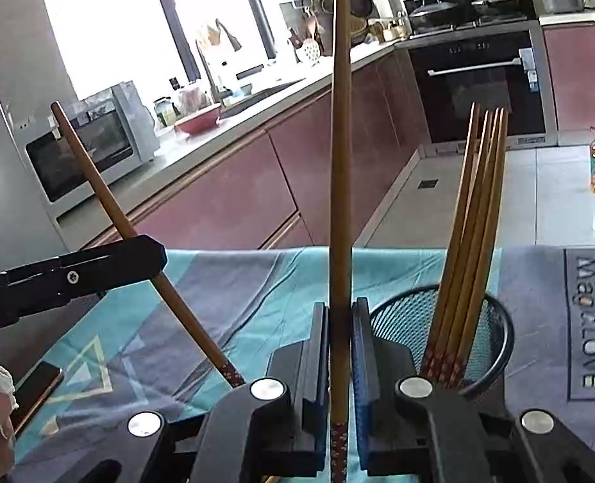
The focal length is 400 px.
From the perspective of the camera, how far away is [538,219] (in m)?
1.439

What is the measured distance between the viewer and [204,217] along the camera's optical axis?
3.216ft

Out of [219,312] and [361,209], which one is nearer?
[219,312]

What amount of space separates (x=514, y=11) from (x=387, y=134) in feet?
3.543

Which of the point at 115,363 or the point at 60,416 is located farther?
the point at 115,363

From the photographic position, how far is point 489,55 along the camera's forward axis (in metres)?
1.780

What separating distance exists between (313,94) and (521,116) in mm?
1305

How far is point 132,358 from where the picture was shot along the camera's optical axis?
410mm

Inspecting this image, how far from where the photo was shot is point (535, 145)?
1.932 m

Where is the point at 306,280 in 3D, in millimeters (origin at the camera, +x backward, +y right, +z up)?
(-418, 9, -41)

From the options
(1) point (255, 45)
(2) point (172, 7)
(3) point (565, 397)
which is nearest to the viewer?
(3) point (565, 397)

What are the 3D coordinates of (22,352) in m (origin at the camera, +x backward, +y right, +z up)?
(-0.547, -0.484, -0.198)

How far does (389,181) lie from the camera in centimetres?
199.3

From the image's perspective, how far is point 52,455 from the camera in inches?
11.86

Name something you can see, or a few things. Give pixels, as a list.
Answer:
- mesh holder (484, 344)

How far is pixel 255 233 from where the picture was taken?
114.0 cm

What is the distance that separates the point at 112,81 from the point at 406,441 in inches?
65.80

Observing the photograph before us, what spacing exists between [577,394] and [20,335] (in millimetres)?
756
